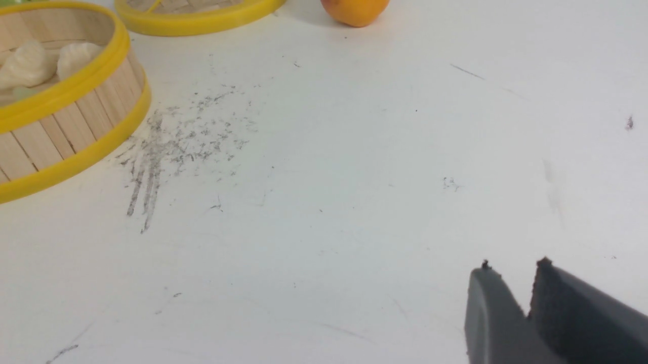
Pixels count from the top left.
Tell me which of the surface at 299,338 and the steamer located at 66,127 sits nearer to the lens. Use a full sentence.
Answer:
Looking at the surface at 299,338 and the steamer located at 66,127, the camera sits closer to the surface at 299,338.
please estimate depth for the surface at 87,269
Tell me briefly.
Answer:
The depth of the surface at 87,269 is 292 mm.
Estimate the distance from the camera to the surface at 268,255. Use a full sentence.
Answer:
Relative to the camera, the surface at 268,255 sits at a depth of 286 mm.
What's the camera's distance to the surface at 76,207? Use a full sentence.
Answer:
Looking through the camera, the surface at 76,207 is about 336 mm away.
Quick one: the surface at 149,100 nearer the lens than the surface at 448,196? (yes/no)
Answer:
no
